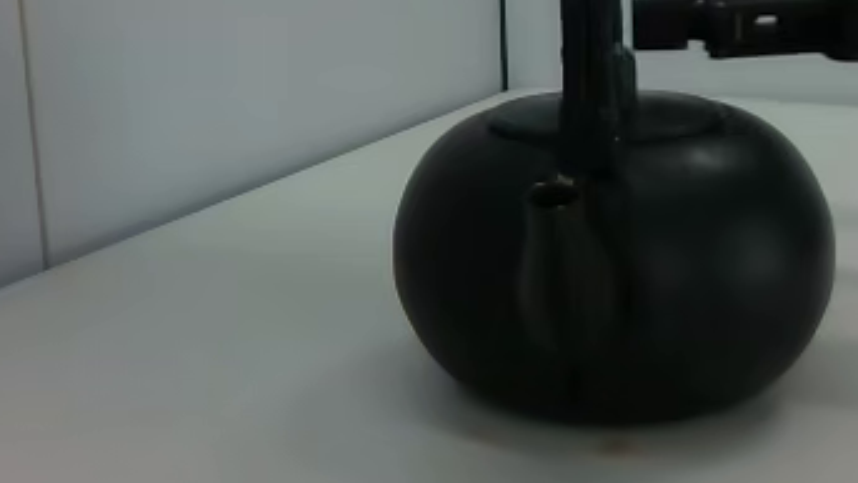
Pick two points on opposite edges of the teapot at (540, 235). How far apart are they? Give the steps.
True span: about 11.4 cm
Edge pixels: (417, 327), (718, 104)
Span in pixels = sqrt((718 - 417)^2 + (327 - 104)^2) = 375 px
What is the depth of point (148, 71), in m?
0.716
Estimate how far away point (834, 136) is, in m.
0.807
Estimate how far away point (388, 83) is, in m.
0.882
